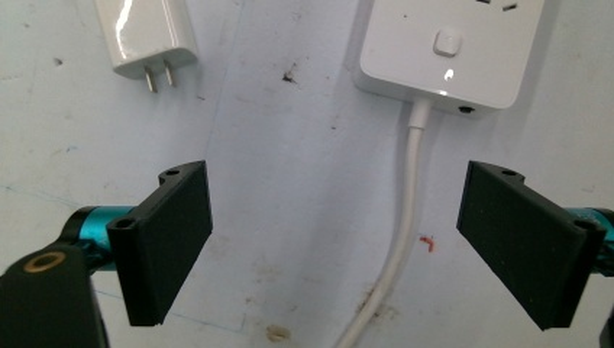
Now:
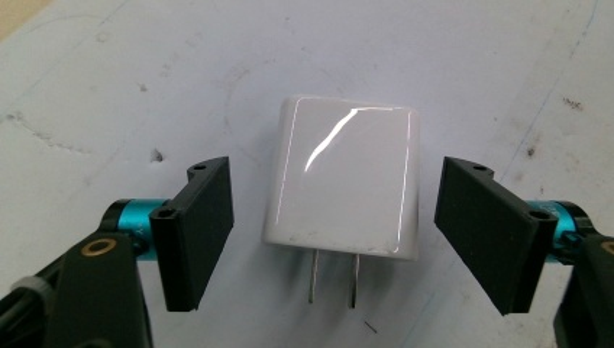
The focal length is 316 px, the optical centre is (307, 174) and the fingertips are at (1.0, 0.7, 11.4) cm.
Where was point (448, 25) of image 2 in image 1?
out of view
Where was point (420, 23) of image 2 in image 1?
out of view
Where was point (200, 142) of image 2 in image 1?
[76, 43]
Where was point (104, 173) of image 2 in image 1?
[36, 83]
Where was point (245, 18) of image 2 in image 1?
out of view
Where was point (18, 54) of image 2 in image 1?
out of view
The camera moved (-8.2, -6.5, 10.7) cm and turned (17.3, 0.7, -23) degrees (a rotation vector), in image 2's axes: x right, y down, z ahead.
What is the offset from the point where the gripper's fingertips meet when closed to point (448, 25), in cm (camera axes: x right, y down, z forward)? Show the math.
Match in image 1: out of view, so can't triangulate
Estimated depth ≈ 14.5 cm
Right of the camera = (x − centre x) × depth / focal length = (448 − 307) × 14.5 / 316 = 6.5 cm
Down from the camera = (y − centre y) × depth / focal length = (25 − 174) × 14.5 / 316 = -6.8 cm
From the fingertips = (right, down, depth) − fingertips = (6.5, -6.8, 14.5) − (1.0, 0.7, 11.4) = (5.5, -7.5, 3.1) cm
Between the fingers? no
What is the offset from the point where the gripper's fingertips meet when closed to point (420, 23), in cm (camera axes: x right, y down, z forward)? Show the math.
Match in image 1: out of view, so can't triangulate
Estimated depth ≈ 14.5 cm
Right of the camera = (x − centre x) × depth / focal length = (420 − 307) × 14.5 / 316 = 5.2 cm
Down from the camera = (y − centre y) × depth / focal length = (23 − 174) × 14.5 / 316 = -6.9 cm
From the fingertips = (right, down, depth) − fingertips = (5.2, -6.9, 14.5) − (1.0, 0.7, 11.4) = (4.2, -7.6, 3.1) cm
Between the fingers? no
